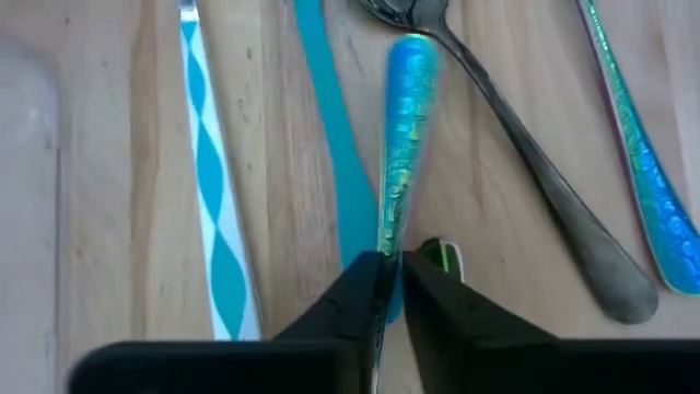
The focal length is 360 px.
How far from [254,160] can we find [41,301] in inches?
3.36

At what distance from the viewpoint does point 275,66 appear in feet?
0.40

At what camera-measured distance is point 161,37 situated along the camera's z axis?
124 millimetres

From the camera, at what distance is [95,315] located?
11.6cm

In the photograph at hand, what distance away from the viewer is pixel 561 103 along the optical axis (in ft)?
0.39

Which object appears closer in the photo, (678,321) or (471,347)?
(471,347)

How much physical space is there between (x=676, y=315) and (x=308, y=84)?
13.9 cm

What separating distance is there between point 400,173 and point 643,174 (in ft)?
0.26

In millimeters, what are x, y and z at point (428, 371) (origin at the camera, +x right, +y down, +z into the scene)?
(17, 39, 80)

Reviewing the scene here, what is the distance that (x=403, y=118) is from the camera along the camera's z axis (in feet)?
0.38

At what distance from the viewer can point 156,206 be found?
0.12m

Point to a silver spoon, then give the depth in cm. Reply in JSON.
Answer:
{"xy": [525, 142], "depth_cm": 11.3}

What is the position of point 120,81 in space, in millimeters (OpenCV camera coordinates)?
(-82, -42, 123)

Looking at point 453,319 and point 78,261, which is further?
point 78,261

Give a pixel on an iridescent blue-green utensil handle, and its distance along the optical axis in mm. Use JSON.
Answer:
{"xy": [407, 120], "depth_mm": 115}

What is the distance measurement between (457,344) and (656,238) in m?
0.09

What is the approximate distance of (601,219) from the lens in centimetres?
11.3

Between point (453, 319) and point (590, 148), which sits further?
point (590, 148)

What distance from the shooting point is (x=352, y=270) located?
3.54 inches
